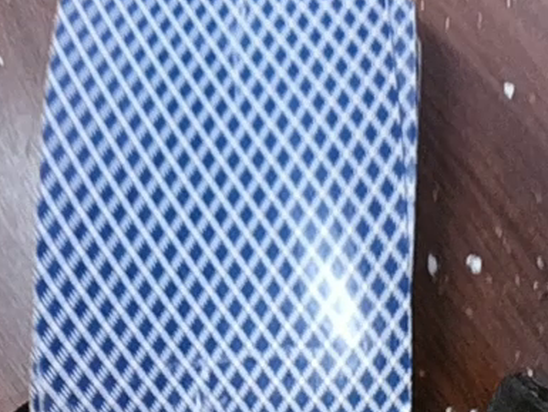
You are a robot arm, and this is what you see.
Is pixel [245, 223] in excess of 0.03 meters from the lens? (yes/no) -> Yes
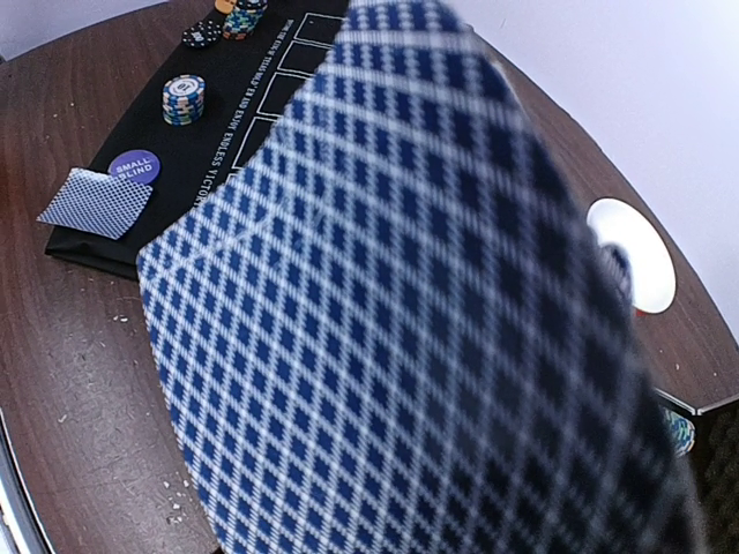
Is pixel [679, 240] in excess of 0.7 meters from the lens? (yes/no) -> No
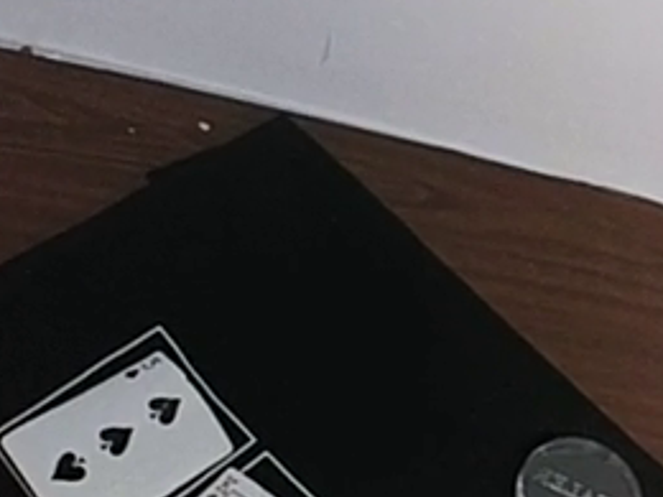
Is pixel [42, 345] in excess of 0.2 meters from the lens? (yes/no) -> Yes
